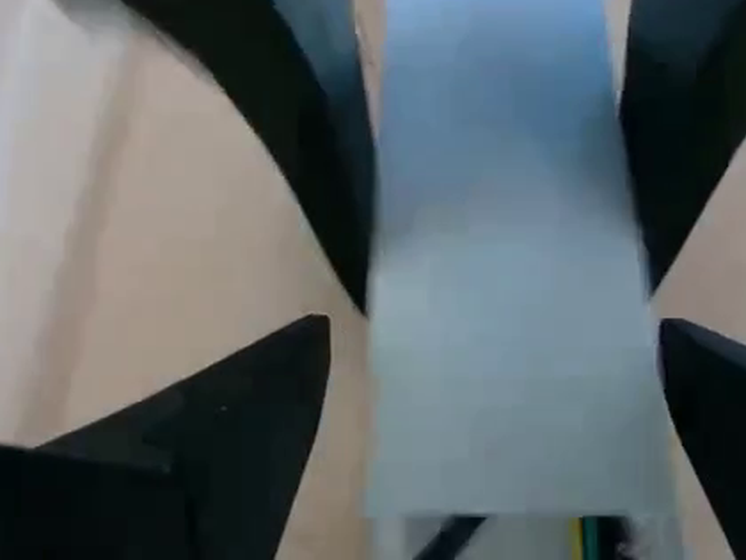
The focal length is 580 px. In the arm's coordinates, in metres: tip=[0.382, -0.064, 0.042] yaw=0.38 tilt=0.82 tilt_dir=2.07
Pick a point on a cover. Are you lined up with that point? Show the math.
Cover: pixel (503, 278)
Spot straight below the gripper: (498, 346)
Error right in the image ≈ 0.002 m
Error up in the image ≈ 0.012 m
Image right, in the arm's axes = (cos(yaw), sin(yaw)) = (cos(0.38), sin(0.38)) = (0.929, 0.371)
Image up, in the arm's axes = (-sin(yaw), cos(yaw)) = (-0.371, 0.929)
Move = error right × image right + error up × image up = 0.002 × (0.929, 0.371) + 0.012 × (-0.371, 0.929) = (-0.003, 0.012) m
New position = tip + move = (0.382, -0.064) + (-0.003, 0.012) = (0.379, -0.052) m
Distance to move = √((-0.003)² + 0.012²) = 0.012 m
Lined up (within 0.02 m)? 0.012 < 0.02, so yes
